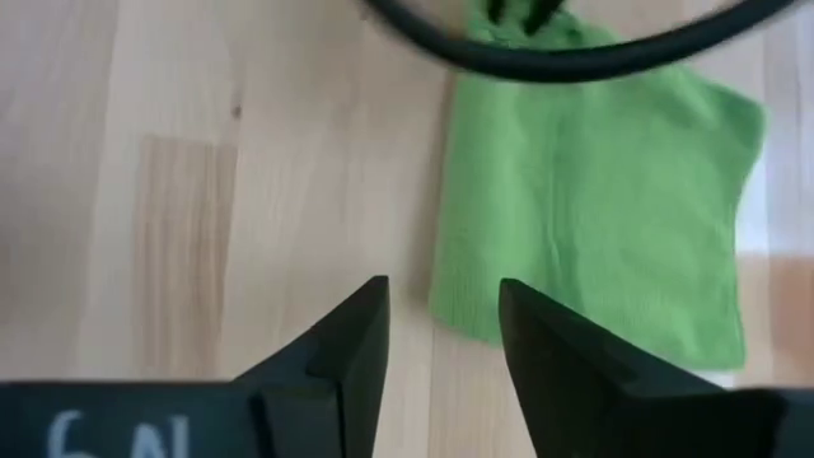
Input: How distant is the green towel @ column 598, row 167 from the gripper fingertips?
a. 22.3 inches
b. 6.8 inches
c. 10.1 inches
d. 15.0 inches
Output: b
